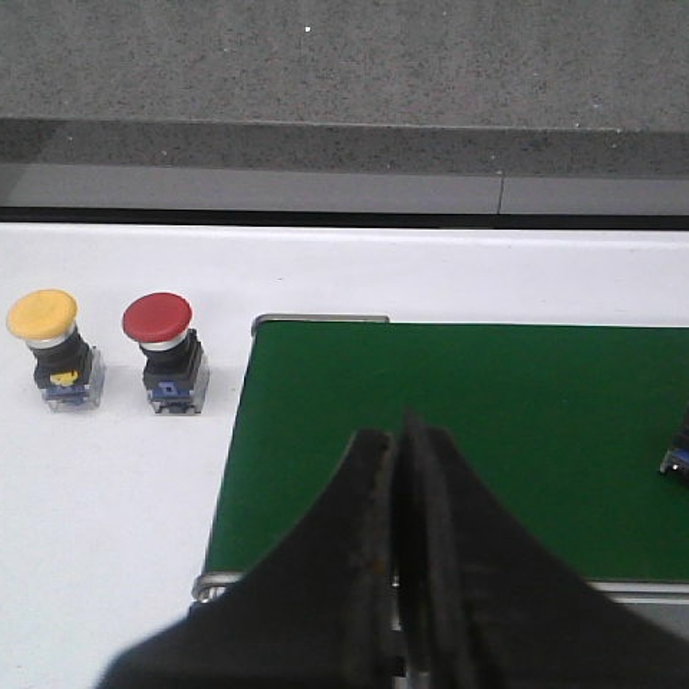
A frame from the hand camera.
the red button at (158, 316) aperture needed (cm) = 4
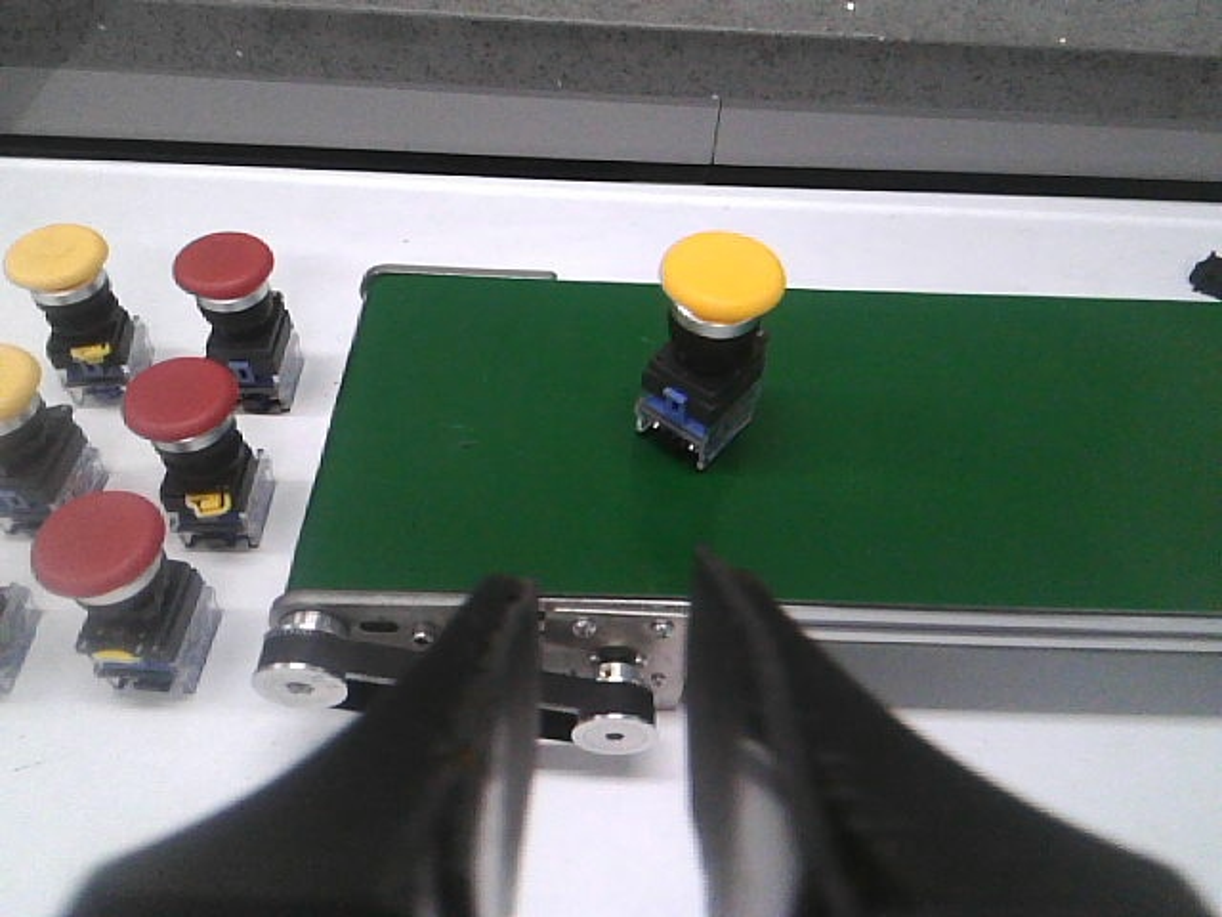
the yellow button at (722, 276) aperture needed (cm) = 4
